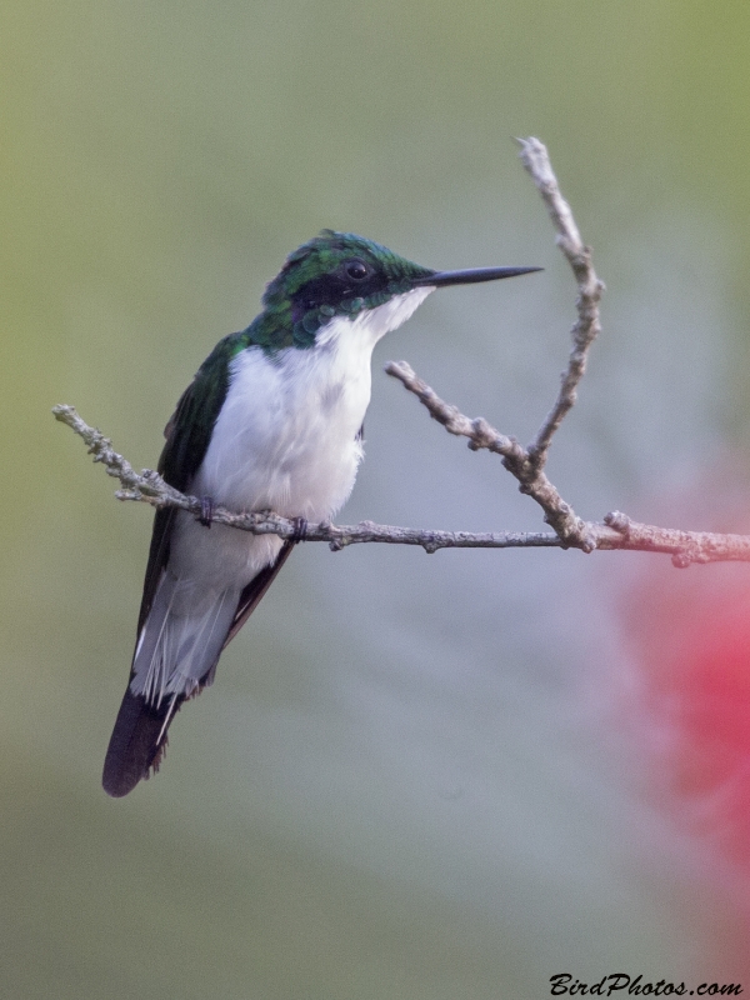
From where this photo was taken, how far away is the hummingbird near <258, 464>?
The camera is 24.7 centimeters from the hummingbird near <258, 464>.
The point at <225, 560> — depth?
Somewhere near 28.0 centimeters.
What's the depth to the point at <200, 481>?
Roughly 25.4 centimeters.
How much distance separates the camera from the point at <270, 403>?
24.2 centimeters.
At what distance from the camera does the point at <221, 391> appear?
Looks like 25.0 centimeters.
